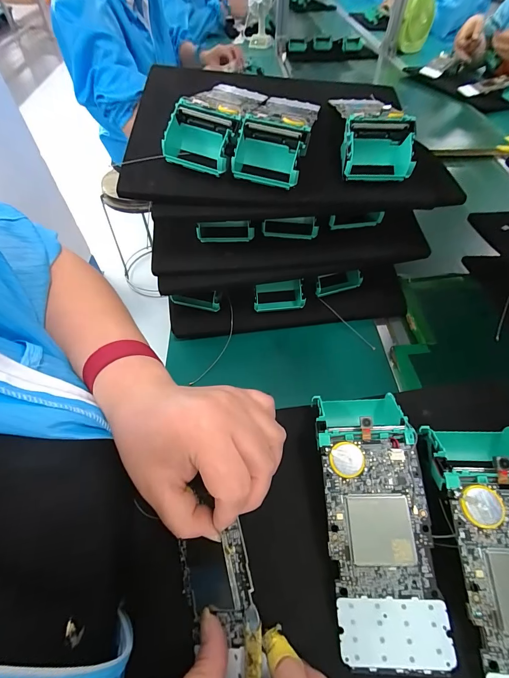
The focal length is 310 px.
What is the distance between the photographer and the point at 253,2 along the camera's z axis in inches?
48.62

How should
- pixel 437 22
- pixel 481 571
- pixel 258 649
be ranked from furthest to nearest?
1. pixel 437 22
2. pixel 481 571
3. pixel 258 649

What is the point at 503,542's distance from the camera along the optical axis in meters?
0.191

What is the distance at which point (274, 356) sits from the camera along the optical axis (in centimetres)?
43.8

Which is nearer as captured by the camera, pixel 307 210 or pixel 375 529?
pixel 375 529

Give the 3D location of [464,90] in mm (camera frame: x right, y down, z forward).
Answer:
(621, -734, 912)

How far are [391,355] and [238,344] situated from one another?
0.209m

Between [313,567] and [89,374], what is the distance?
222mm

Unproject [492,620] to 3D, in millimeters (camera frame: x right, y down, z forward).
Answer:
(137, 163, 178)

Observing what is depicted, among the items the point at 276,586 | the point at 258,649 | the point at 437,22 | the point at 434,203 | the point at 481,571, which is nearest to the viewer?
the point at 258,649

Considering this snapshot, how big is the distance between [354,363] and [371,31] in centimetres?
178.5

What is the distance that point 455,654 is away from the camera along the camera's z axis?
183 millimetres

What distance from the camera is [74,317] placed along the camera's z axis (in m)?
0.268

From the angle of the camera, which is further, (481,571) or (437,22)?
(437,22)

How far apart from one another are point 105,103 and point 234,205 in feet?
2.346

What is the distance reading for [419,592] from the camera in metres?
0.195

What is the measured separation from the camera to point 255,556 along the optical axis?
23.6cm

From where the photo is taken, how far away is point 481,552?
19.1 centimetres

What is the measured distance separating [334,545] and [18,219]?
0.363m

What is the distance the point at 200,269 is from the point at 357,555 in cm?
32.2

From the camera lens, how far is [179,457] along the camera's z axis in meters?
0.181

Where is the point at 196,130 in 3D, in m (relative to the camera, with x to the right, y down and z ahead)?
(-0.063, -0.228, 0.337)

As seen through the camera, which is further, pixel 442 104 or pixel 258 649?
pixel 442 104
